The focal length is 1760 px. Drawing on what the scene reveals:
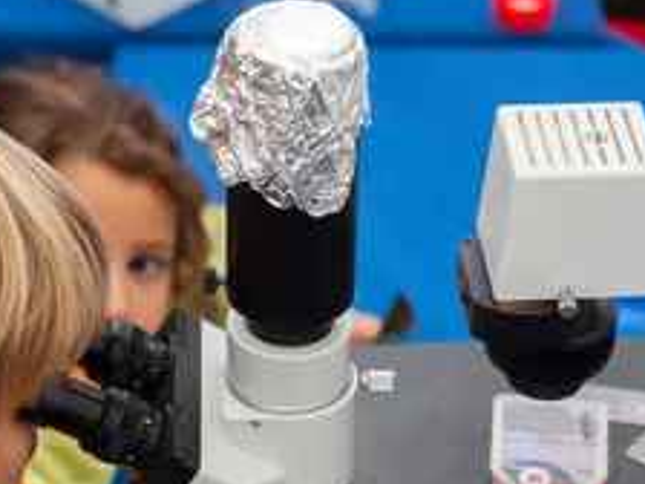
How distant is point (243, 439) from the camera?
0.89m

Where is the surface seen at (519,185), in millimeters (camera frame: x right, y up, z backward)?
(95, 27, -849)

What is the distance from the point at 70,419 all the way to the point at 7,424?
91 mm

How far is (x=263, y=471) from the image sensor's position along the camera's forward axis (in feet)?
2.92

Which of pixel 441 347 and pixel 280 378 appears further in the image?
pixel 441 347

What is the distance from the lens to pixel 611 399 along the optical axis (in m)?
1.07

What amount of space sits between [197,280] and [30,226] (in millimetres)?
666

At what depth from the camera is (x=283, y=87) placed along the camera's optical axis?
765mm

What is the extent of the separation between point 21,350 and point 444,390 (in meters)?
0.28

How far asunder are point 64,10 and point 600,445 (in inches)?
45.8

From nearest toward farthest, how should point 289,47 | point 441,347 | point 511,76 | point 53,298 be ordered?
1. point 289,47
2. point 53,298
3. point 441,347
4. point 511,76

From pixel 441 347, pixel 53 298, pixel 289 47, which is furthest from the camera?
pixel 441 347

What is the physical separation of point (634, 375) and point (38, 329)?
381 mm

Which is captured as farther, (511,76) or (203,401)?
(511,76)

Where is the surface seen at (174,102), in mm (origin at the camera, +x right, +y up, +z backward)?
(-154, 145, -1861)

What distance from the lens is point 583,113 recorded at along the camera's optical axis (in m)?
0.90

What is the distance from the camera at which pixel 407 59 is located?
1.94 metres

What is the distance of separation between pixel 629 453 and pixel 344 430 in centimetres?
22

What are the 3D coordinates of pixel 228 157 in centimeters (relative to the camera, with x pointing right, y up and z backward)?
(-4, 4, -79)

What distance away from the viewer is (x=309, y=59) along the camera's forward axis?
30.2 inches

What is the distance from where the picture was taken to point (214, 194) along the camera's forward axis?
176 cm

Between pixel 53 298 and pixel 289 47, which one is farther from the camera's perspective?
pixel 53 298

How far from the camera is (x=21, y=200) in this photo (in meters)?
0.94
